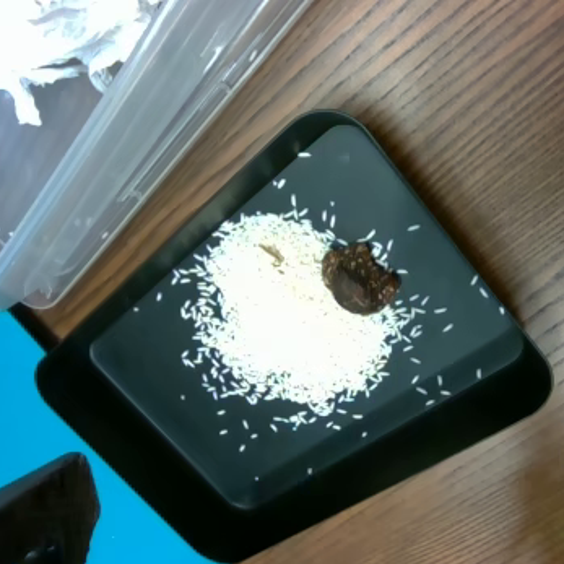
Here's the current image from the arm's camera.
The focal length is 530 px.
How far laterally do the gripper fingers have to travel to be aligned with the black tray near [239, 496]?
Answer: Should be 7.8 cm to the left.
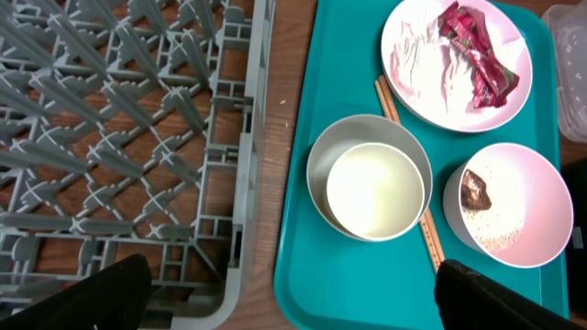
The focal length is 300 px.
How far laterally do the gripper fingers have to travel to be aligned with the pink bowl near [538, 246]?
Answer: Should be 24.5 cm to the right.
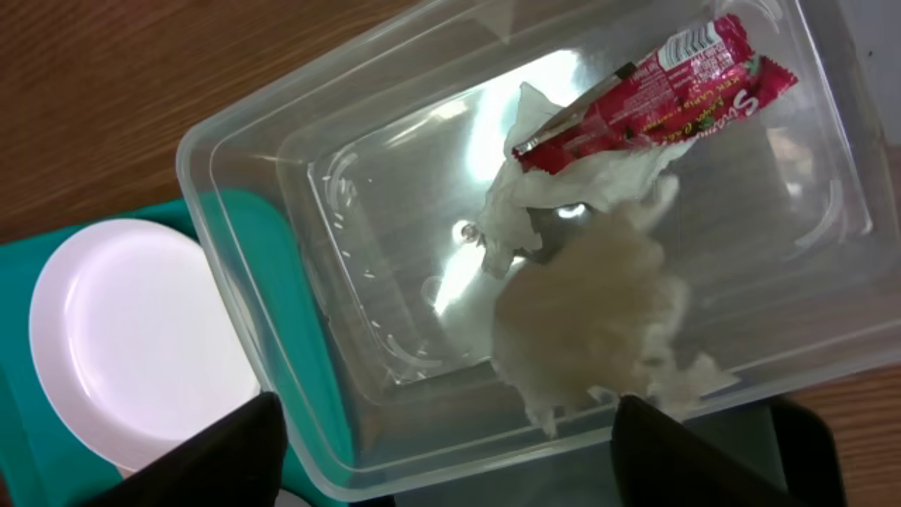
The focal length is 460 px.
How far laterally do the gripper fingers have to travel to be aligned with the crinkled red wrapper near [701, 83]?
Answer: Should be 12.6 cm to the right.
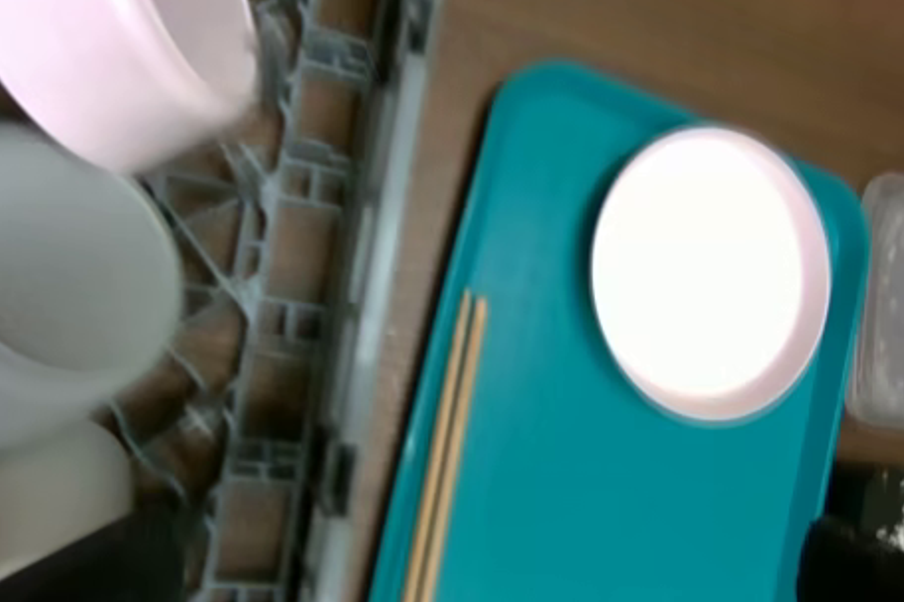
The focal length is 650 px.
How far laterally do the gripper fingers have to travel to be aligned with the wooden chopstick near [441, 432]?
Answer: Should be 3.0 cm to the left.
